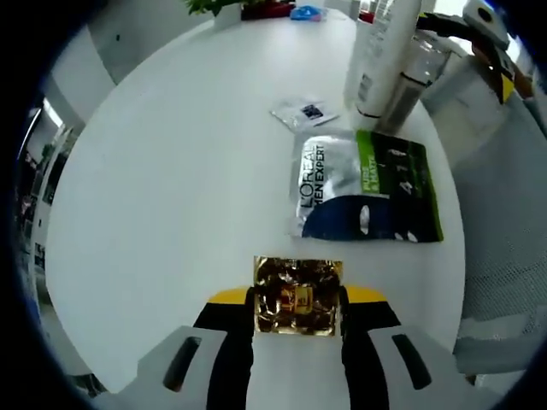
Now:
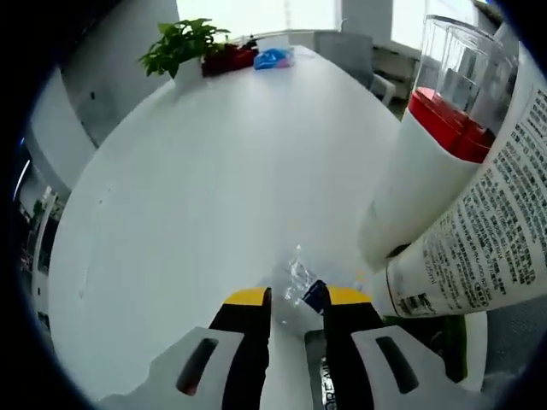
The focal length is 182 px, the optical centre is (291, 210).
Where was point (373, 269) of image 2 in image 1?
[351, 112]
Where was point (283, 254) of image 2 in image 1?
[293, 95]
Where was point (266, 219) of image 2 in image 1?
[286, 83]
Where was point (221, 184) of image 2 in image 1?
[258, 69]
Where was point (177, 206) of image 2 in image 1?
[222, 79]
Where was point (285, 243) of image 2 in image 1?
[296, 92]
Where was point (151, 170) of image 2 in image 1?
[199, 67]
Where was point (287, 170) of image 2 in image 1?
[304, 67]
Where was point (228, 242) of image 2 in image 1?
[258, 90]
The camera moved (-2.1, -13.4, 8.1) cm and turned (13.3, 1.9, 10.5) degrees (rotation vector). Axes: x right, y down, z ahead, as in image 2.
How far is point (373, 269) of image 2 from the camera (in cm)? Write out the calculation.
Same point in image 1: (351, 112)
Lens distortion: too large to triangulate
Depth by eye: about 13.5 cm
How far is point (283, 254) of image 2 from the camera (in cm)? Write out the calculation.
Same point in image 1: (293, 95)
Lens distortion: too large to triangulate
Depth by eye: about 15.0 cm
